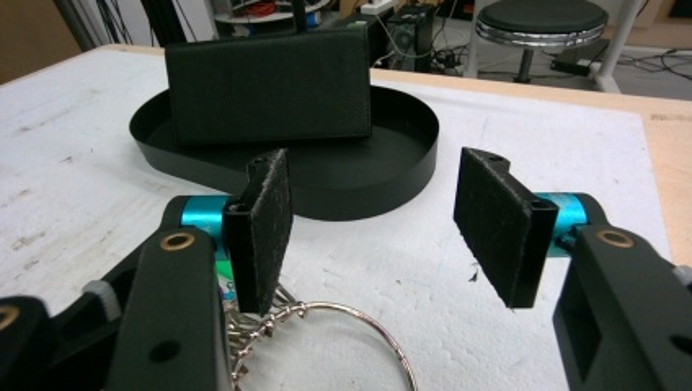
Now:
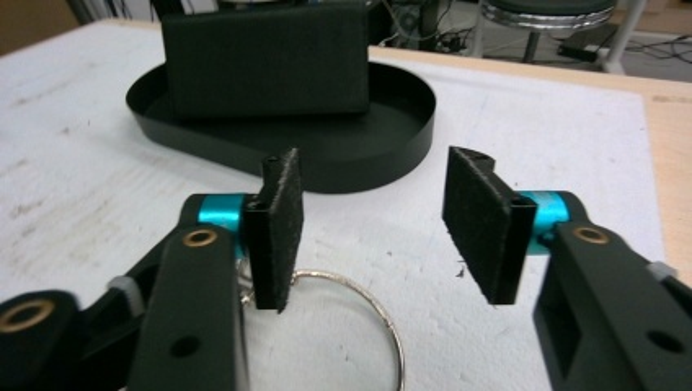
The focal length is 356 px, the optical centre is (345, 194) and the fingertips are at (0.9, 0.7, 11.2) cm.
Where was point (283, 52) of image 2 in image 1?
[285, 78]
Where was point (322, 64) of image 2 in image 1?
[324, 89]
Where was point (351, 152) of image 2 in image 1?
[355, 177]
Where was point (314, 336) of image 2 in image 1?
[325, 371]
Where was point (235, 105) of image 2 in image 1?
[238, 130]
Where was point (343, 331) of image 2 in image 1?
[355, 365]
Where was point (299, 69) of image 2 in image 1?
[301, 94]
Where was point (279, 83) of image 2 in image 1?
[282, 109]
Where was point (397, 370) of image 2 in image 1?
out of view
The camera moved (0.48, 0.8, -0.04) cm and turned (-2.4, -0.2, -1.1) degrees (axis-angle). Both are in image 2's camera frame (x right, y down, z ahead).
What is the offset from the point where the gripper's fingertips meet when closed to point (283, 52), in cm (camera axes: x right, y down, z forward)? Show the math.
Match in image 1: (285, 78)
Lens distortion: small
Corrected for the turn = (285, 78) rotated by (2.4, 0.2, 1.1) degrees = (288, 60)
Shift in y = 60 − 52 = 8 px, too small to triangulate
Depth by eye ≈ 30.7 cm
Right of the camera = (x − centre x) × depth / focal length = (283 − 345) × 30.7 / 356 = -5.3 cm
Down from the camera = (y − centre y) × depth / focal length = (52 − 194) × 30.7 / 356 = -12.2 cm
Offset = (right, down, depth) − fingertips = (-5.3, -12.2, 30.7) − (0.9, 0.7, 11.2) = (-6.2, -12.9, 19.5) cm
Would the fingertips close on that exact spot? no
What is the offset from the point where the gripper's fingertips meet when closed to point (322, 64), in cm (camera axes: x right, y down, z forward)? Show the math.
Match in image 1: (324, 89)
Lens distortion: small
Corrected for the turn = (324, 89) rotated by (2.4, 0.2, 1.1) degrees = (327, 72)
Shift in y = 72 − 64 = 8 px, too small to triangulate
Depth by eye ≈ 30.4 cm
Right of the camera = (x − centre x) × depth / focal length = (322 − 345) × 30.4 / 356 = -2.0 cm
Down from the camera = (y − centre y) × depth / focal length = (64 − 194) × 30.4 / 356 = -11.1 cm
Offset = (right, down, depth) − fingertips = (-2.0, -11.1, 30.4) − (0.9, 0.7, 11.2) = (-2.9, -11.8, 19.2) cm
Would the fingertips close on that exact spot? no
